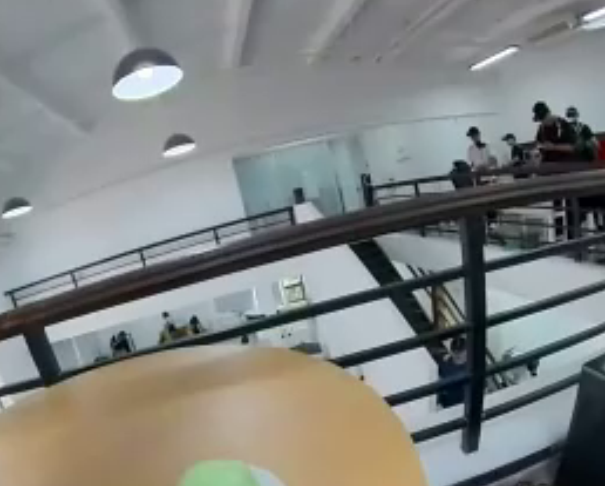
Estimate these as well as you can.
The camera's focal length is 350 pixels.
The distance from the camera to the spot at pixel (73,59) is 3.75 metres.
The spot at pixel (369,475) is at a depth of 0.36 metres.
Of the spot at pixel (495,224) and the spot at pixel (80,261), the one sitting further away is the spot at pixel (80,261).
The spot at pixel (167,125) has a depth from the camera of 6.01 metres.
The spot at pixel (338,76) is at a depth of 6.80 metres.
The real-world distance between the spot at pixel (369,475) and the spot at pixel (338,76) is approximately 7.29 metres.
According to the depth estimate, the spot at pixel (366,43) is 6.34 metres from the camera.
